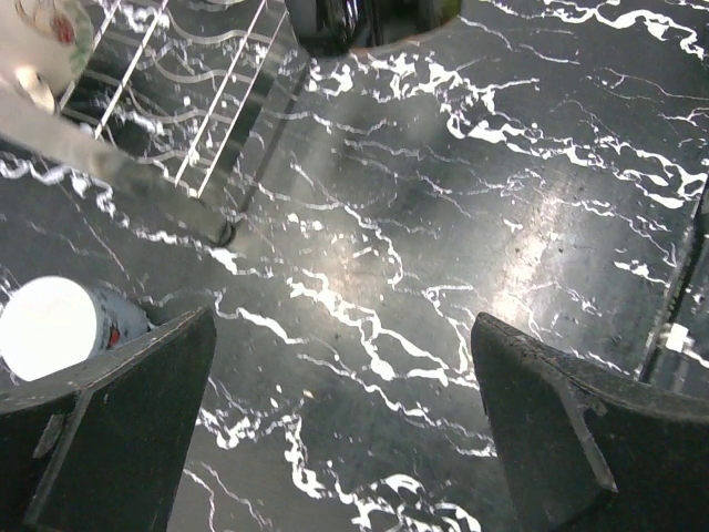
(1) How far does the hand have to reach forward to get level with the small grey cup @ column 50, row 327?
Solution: roughly 70 millimetres
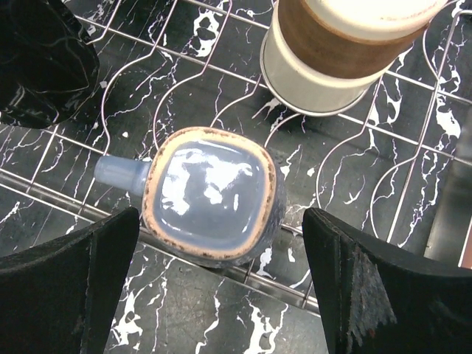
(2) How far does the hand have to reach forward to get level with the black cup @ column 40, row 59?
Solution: roughly 66 millimetres
